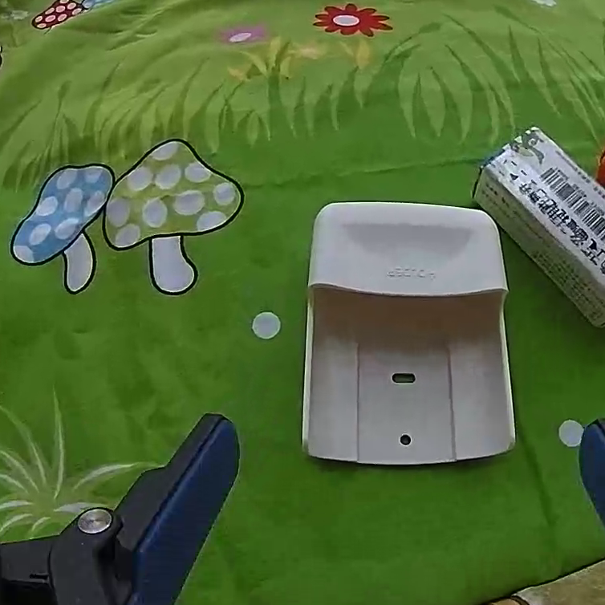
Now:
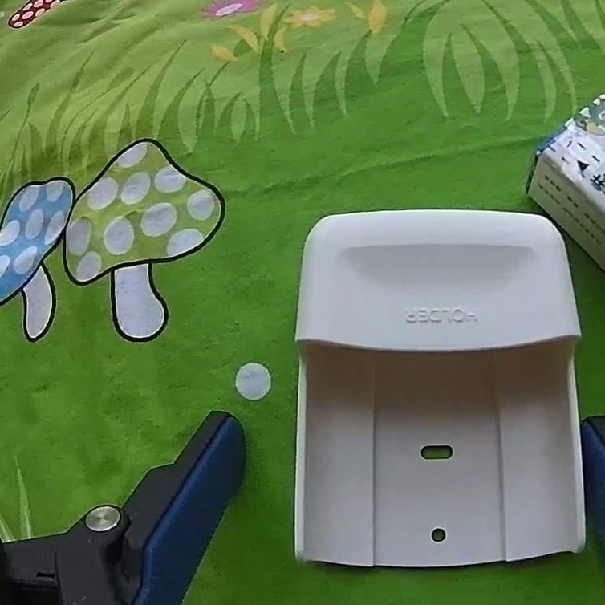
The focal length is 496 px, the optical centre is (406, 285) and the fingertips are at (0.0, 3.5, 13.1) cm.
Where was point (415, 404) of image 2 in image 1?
[387, 344]
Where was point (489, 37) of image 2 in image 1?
[450, 77]
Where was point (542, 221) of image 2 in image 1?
[482, 214]
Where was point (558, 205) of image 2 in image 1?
[495, 205]
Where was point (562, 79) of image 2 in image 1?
[505, 112]
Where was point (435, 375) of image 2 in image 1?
[403, 321]
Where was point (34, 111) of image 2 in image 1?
[66, 104]
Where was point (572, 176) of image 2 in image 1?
[506, 184]
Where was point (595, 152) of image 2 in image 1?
[524, 168]
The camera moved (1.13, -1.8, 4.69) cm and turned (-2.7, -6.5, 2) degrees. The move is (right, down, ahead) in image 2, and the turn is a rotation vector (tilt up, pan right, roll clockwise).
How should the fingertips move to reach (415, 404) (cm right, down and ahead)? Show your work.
Match in image 1: (387, 344)
Lens distortion: small
With the camera's turn undone = (387, 344) rotated by (2.7, 6.5, -2) degrees = (445, 320)
Parallax in y = 320 - 404 = -84 px
Pixels from centre = 320 - 285 = 35 px
Depth = (focal length · move down - pixels from centre · move ahead) / parallax = (496 · (-1.8) - 35 · 4.69) / (-84) = (-892.8 - 164.15) / (-84) = -1056.95 / (-84) = 12.6 cm
Right of the camera = (x - centre x) · depth / focal length = (415 - 406) · 12.6 / 496 = 0.2 cm
Down from the camera = (y - centre y) · depth / focal length = (404 - 285) · 12.6 / 496 = 3.0 cm
From the fingertips = (right, down, depth) - fingertips = (0.2, 3.0, 12.6) - (0.0, 3.5, 13.1) = (0.2, -0.5, -0.5) cm
Between the fingers? yes
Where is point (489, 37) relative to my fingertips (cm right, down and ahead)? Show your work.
Match in image 1: (450, 77)
Lens distortion: too large to triangulate
Depth by eye ≈ 17.1 cm
Right of the camera ≈ 3.2 cm
Down from the camera ≈ -9.5 cm
From the fingertips = (right, down, depth) - fingertips = (3.2, -9.5, 17.1) - (0.0, 3.5, 13.1) = (3.2, -13.0, 4.0) cm
Between the fingers? no
